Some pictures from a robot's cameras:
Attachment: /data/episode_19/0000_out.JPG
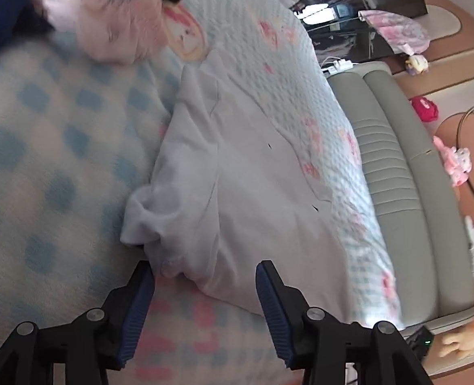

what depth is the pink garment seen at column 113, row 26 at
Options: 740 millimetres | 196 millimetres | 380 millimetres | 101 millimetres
101 millimetres
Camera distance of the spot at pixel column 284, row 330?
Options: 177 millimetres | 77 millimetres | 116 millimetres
77 millimetres
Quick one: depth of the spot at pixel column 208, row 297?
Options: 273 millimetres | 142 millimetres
142 millimetres
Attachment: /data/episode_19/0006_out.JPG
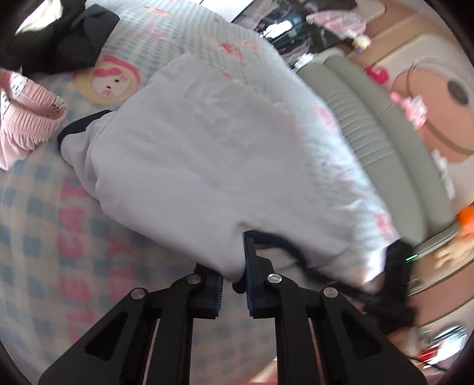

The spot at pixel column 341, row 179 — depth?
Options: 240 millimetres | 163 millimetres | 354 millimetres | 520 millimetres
520 millimetres
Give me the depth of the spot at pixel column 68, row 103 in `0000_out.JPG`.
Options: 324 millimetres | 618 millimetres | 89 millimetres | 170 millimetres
89 millimetres
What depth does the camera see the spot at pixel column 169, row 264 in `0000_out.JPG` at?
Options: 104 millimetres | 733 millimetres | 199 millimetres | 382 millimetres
104 millimetres
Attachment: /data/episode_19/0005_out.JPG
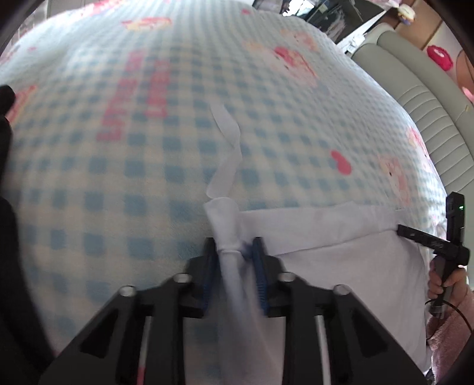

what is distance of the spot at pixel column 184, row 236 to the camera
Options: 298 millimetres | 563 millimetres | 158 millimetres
158 millimetres
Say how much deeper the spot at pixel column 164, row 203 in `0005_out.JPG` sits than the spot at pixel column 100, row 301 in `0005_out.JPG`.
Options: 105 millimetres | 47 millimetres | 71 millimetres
71 millimetres
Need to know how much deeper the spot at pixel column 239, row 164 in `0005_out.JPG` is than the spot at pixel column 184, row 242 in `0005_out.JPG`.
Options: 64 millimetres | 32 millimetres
64 millimetres
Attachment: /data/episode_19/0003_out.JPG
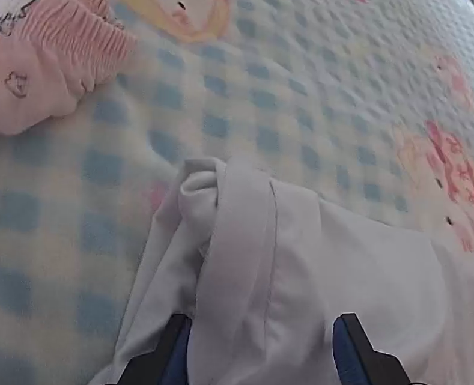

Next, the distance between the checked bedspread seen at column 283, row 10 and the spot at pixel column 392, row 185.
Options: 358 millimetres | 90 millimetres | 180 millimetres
180 millimetres
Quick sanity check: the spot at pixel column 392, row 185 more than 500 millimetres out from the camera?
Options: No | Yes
No
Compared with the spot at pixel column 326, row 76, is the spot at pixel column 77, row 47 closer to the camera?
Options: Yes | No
Yes
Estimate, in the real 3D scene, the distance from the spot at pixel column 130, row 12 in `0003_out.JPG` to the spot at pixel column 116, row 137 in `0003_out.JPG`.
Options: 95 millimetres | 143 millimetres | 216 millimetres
95 millimetres
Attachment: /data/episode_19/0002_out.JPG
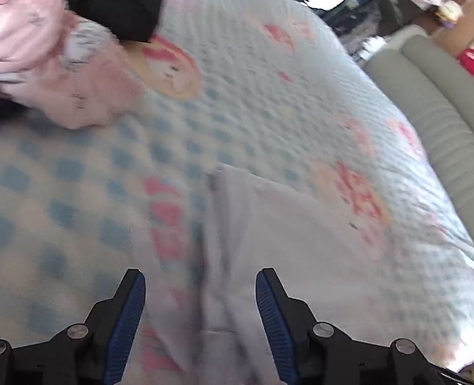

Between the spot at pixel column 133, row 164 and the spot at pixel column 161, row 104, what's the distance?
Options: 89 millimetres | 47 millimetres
89 millimetres
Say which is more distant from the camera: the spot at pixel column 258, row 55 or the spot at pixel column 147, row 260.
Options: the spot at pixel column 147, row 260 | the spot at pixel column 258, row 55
the spot at pixel column 258, row 55
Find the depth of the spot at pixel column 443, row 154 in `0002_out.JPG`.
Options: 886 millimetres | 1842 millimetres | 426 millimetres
886 millimetres
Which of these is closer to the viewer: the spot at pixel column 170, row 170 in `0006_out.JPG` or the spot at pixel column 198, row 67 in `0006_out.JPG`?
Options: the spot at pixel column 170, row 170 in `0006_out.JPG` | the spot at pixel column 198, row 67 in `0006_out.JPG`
the spot at pixel column 170, row 170 in `0006_out.JPG`
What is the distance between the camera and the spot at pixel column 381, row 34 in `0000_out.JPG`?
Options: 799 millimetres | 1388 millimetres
1388 millimetres
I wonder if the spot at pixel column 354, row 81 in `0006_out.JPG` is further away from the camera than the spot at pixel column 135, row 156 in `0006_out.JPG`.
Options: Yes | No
Yes
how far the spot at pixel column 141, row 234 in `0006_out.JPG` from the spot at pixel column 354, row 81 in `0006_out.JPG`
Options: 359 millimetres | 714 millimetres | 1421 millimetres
1421 millimetres
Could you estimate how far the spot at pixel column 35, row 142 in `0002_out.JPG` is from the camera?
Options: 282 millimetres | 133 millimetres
133 millimetres
